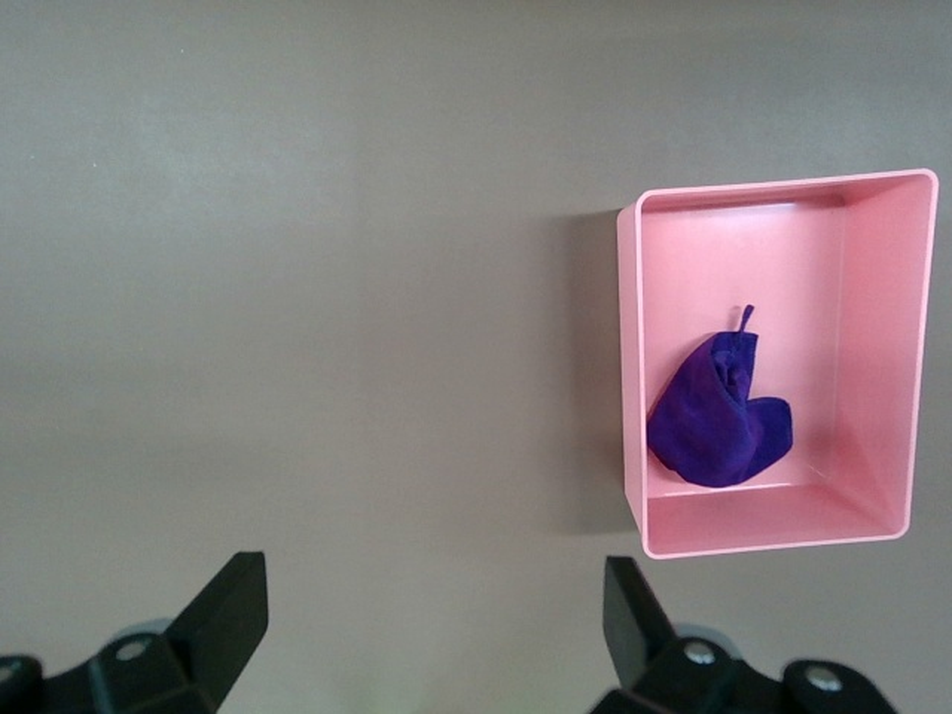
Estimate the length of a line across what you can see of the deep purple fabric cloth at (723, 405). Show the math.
Physical size ≈ 14.0 cm
Opposite edges: (686, 359), (771, 465)
Size in the image = √((771 - 686)² + (465 - 359)²) = 136 px
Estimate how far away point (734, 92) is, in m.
0.530
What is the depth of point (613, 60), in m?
0.523
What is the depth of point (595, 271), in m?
0.562
